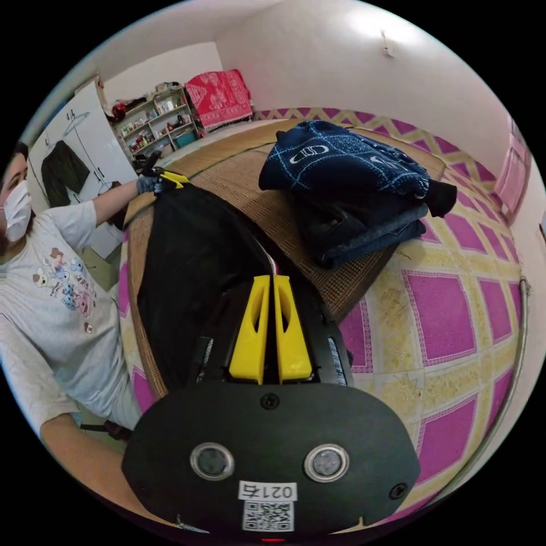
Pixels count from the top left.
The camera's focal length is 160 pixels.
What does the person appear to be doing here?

They seem to be folding or spreading out a black garment using hand-held grippers.

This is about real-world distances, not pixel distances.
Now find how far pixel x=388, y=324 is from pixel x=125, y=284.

~66.0cm

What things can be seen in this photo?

Gripper, dark clothes, woven mat, person, shelves, wardrobe, red cloth

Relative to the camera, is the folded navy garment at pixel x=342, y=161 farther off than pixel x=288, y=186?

No

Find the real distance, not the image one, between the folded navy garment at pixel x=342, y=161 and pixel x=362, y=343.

~28.0cm

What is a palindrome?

A palindrome is a word or phrase that reads the same forwards and backwards.

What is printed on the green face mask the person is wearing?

The mask is white, not green.

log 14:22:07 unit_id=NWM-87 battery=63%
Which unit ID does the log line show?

NWM-87

